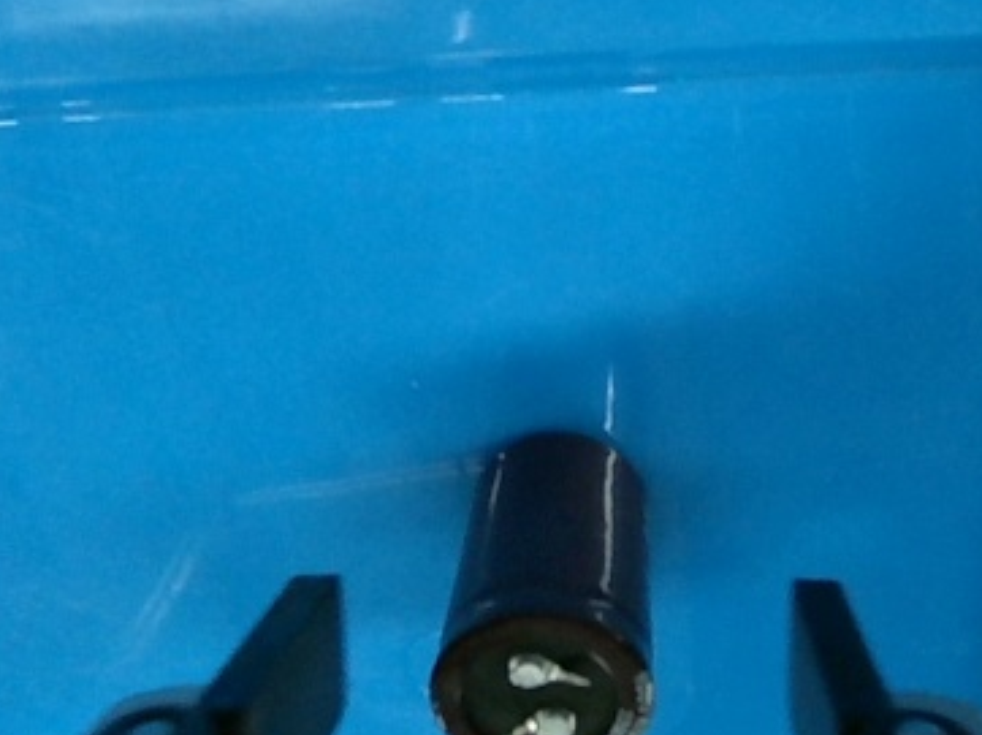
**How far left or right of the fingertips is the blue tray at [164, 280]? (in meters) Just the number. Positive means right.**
-0.061

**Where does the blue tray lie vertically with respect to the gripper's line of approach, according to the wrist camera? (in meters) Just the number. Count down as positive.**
-0.060

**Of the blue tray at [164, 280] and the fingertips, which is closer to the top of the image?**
the blue tray at [164, 280]

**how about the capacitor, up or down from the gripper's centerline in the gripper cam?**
up

